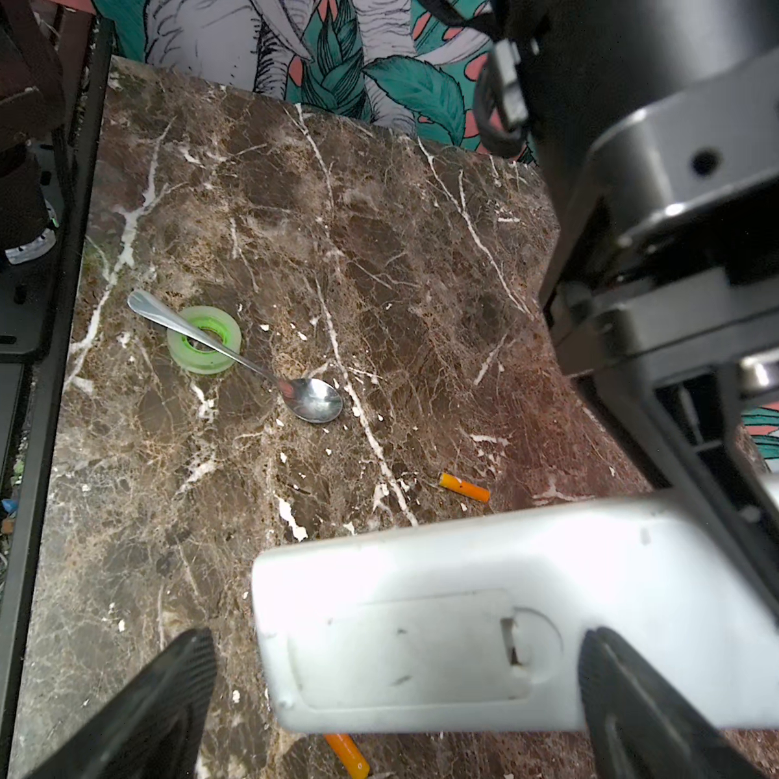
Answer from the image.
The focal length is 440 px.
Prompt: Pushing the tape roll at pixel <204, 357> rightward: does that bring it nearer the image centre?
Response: Yes.

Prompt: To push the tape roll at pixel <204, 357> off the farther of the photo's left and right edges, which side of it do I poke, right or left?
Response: Left.

